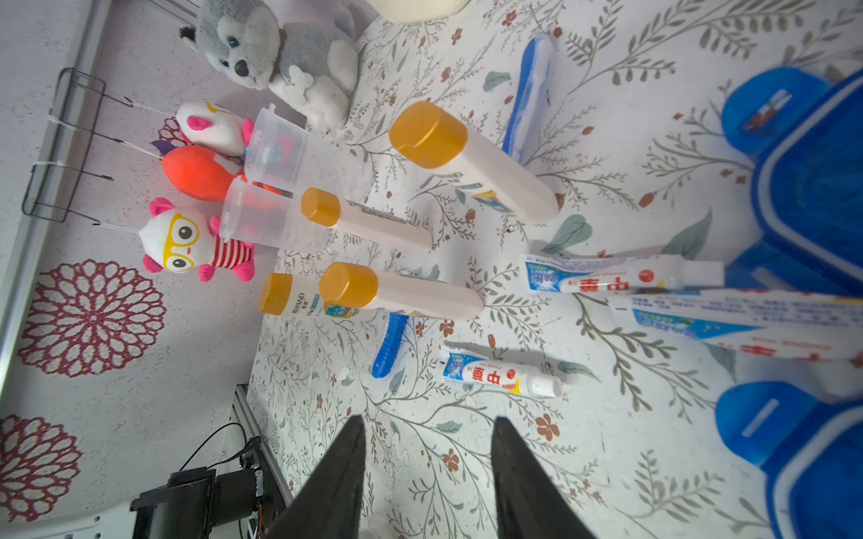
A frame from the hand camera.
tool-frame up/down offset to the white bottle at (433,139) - up by 2.9 inches
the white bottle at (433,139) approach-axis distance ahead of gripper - 3.2 inches
